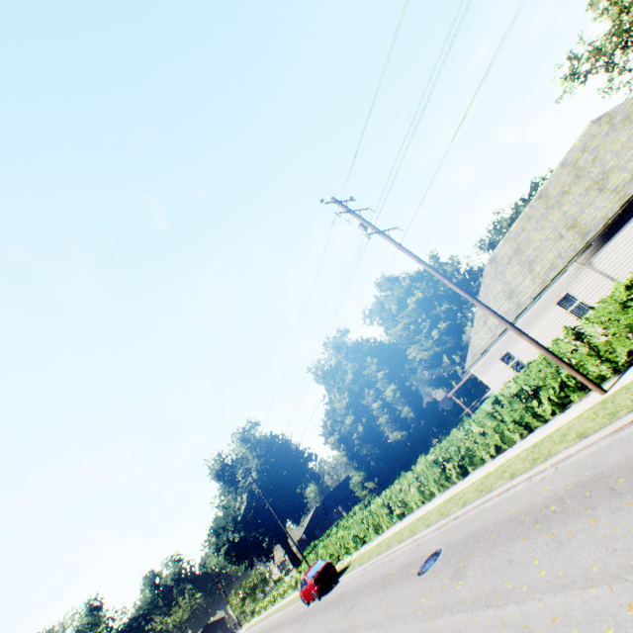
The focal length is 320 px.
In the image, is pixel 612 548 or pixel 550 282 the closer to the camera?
pixel 612 548

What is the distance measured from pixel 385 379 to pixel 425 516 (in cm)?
3874

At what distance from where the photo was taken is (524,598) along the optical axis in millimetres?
5203

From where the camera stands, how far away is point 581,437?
8078 millimetres

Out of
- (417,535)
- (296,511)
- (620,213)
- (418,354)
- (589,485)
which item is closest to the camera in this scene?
(589,485)

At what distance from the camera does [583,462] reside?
728 centimetres

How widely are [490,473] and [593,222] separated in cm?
1357

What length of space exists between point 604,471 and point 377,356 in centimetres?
5844

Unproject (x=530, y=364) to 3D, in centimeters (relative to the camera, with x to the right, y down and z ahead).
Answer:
(773, 173, 1143)

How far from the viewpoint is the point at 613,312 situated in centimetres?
907

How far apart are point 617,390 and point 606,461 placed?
320 centimetres

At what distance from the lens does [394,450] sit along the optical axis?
43562mm

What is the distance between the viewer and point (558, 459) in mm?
8344

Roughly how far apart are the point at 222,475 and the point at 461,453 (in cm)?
4873

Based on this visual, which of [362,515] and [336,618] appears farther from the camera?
[362,515]

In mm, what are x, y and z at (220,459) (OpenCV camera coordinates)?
(-17082, 25316, 56062)

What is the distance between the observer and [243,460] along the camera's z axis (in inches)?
1996

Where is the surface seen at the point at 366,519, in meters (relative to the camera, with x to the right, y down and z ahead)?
(3.43, 13.98, 21.77)

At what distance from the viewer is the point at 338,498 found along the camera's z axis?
1887 inches

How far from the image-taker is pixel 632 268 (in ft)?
50.1

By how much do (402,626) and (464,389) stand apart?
46113 mm

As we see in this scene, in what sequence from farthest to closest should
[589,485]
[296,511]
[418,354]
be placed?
[418,354] → [296,511] → [589,485]

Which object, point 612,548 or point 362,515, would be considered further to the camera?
point 362,515
